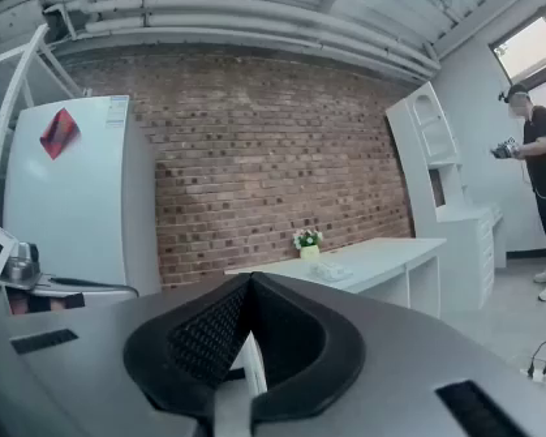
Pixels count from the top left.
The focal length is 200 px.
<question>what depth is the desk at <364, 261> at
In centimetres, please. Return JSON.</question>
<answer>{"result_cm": 101.5}</answer>
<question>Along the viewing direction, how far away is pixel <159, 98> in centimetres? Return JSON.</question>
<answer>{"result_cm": 105.0}</answer>
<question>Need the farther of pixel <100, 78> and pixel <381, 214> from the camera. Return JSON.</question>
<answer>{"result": "pixel <381, 214>"}</answer>
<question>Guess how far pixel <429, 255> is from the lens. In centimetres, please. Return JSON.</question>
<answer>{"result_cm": 95.1}</answer>
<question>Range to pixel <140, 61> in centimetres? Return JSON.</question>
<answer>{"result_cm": 98.0}</answer>
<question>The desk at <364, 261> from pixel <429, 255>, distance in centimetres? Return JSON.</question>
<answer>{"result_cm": 37.5}</answer>
